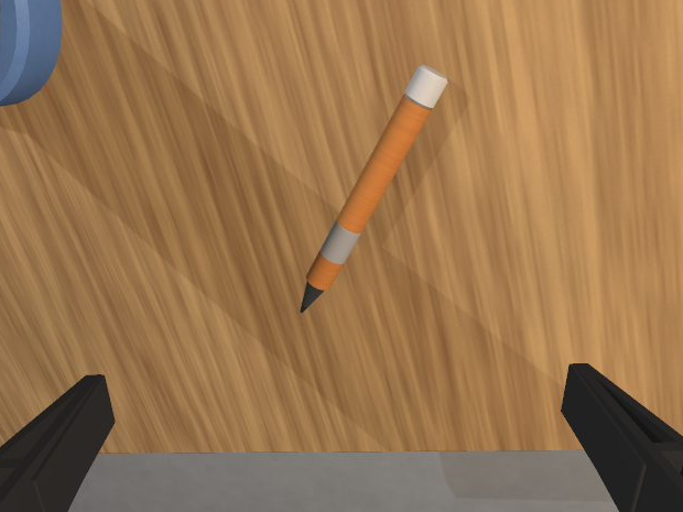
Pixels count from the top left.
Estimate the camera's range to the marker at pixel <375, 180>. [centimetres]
19.6

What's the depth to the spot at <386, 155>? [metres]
0.191

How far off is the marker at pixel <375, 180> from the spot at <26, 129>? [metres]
0.167

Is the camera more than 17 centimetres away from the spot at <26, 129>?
Yes

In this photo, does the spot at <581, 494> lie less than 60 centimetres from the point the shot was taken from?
No

